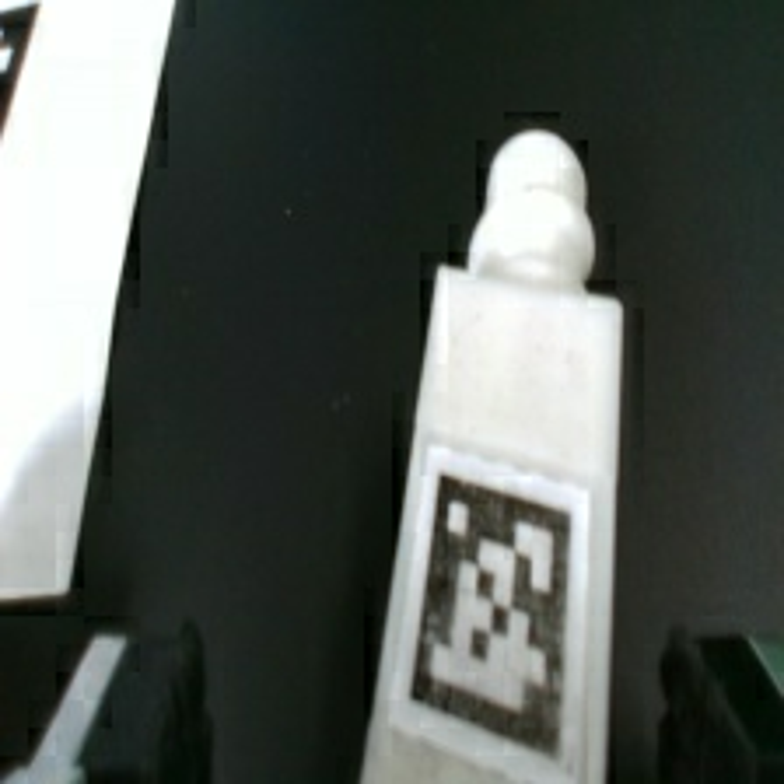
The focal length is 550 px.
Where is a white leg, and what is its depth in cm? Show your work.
Location: (519, 421)
Edges: (412, 456), (619, 464)
Span in pixels = sqrt((619 - 412)^2 + (464 - 456)^2) = 207 px
Physical span ≈ 3.2 cm
Distance from the camera = focal length * physical span / span in pixels = 550 * 3.2 / 207 = 8.5 cm
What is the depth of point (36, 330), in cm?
14.8
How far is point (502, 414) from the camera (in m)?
0.089
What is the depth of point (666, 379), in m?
0.123
